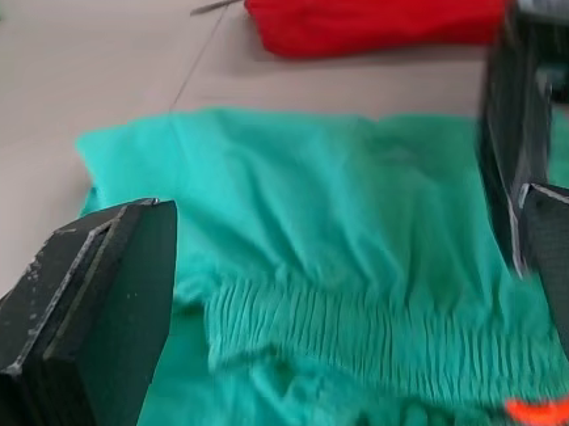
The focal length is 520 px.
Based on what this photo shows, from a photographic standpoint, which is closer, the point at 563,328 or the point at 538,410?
the point at 563,328

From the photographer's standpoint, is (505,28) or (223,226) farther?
(223,226)

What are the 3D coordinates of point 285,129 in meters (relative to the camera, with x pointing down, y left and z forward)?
(-0.041, 0.000, 0.249)

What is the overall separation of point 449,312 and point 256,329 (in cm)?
7.0

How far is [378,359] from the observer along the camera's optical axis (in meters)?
0.18

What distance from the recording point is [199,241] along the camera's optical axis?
0.21 meters

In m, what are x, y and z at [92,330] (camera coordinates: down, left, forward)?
(0.014, 0.022, 0.062)

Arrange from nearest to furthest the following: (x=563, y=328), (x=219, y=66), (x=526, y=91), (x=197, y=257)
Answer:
(x=563, y=328) < (x=526, y=91) < (x=197, y=257) < (x=219, y=66)

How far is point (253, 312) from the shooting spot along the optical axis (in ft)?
0.63

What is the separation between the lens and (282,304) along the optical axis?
0.19 meters

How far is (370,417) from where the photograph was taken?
0.18 metres

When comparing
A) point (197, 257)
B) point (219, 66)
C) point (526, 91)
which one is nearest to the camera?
point (526, 91)

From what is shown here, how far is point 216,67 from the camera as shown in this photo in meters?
0.37

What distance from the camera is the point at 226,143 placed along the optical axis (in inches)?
9.53

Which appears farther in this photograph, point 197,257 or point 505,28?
point 197,257

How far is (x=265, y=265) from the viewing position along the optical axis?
203 millimetres

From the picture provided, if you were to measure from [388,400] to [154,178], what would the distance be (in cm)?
13.5

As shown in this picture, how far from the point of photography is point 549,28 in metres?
0.14

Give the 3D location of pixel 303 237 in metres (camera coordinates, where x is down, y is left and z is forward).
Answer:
(0.010, -0.008, 0.207)

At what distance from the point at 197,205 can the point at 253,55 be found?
0.619ft

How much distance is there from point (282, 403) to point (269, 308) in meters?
0.03

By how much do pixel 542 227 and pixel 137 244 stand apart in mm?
70

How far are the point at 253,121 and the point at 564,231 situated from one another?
0.613 ft
